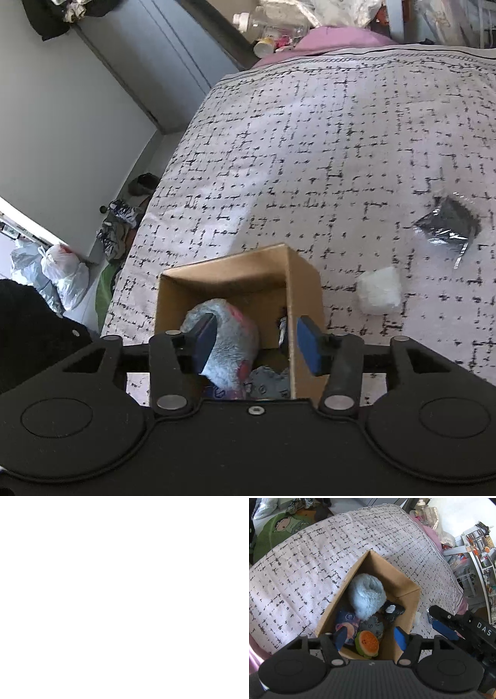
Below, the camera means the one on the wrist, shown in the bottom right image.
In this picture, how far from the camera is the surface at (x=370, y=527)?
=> 13.9 in
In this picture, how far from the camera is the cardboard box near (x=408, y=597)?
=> 11.0 in
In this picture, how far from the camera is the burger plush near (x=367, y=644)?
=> 8.7 in
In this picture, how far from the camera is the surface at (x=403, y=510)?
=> 21.5 in
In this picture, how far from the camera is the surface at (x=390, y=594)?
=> 12.5 in
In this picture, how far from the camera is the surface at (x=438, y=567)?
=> 20.5 in
